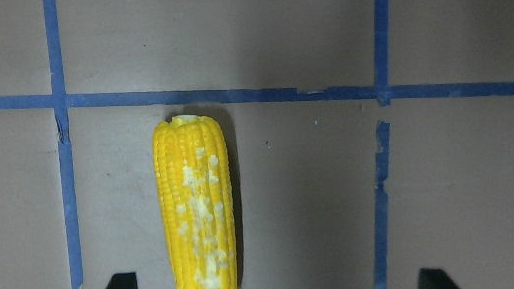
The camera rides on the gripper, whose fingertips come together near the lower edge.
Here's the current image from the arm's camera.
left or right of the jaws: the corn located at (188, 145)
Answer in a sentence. From the hand's current position, the corn located at (188, 145) is to the left.
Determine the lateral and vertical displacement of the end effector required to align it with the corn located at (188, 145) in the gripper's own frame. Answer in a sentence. The in-plane displacement from the gripper axis to the corn located at (188, 145) amounts to 0.05 meters to the left and 0.02 meters up.
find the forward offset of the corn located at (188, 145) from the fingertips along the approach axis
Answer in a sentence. Counting only the direction the gripper points, the corn located at (188, 145) is ahead of the jaw tips by 0.14 meters.
